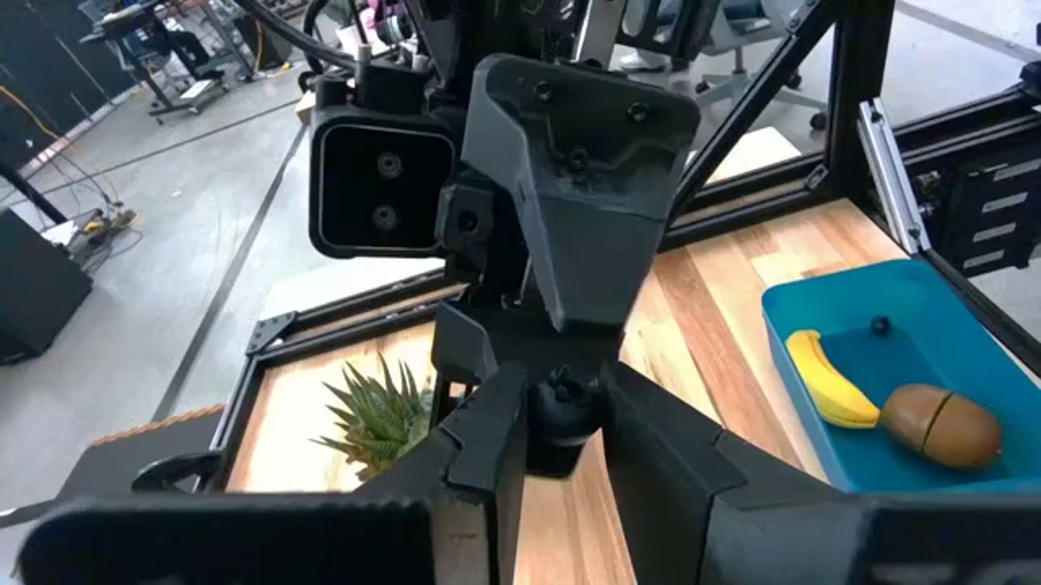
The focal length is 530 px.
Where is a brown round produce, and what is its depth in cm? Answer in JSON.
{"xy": [940, 424], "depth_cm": 35.1}
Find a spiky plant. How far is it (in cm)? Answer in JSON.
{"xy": [384, 420], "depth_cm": 43.7}
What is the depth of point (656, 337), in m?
0.550
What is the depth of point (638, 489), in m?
0.081
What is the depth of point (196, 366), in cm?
230.9
